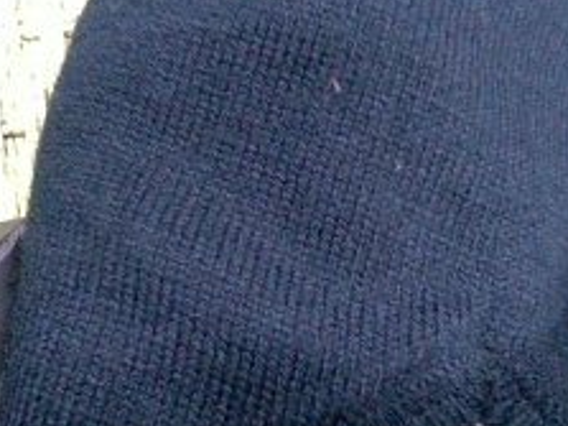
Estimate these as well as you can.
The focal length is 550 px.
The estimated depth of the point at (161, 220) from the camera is 68 mm.
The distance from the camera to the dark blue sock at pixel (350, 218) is 69 mm.
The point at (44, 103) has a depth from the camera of 125 mm.
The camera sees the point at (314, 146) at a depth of 70 mm.
